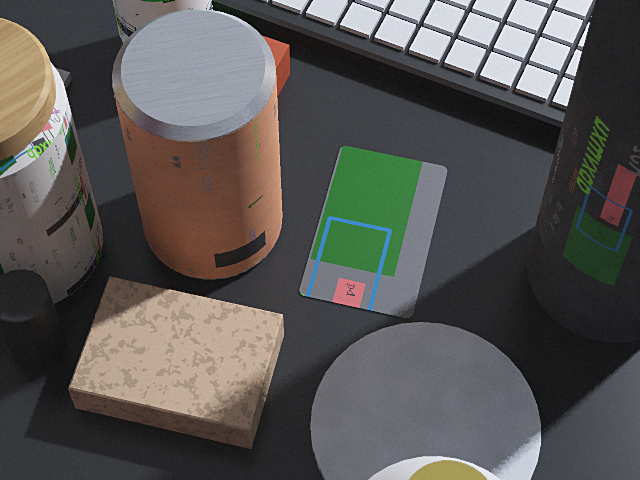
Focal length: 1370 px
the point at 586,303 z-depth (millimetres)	599
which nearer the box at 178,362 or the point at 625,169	point at 625,169
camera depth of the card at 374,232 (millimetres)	650
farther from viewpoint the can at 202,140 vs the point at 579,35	point at 579,35
